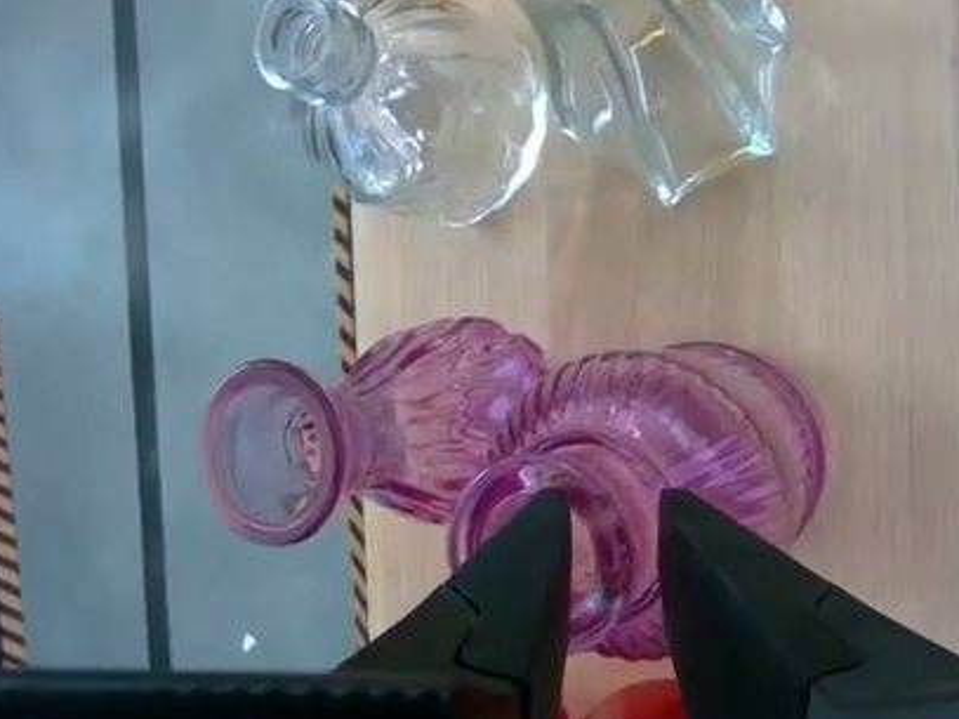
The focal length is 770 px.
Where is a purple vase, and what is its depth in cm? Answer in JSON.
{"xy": [385, 434], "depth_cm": 16.6}
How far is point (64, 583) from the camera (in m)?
1.852
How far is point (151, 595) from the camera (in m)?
1.731
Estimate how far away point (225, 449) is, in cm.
15.3
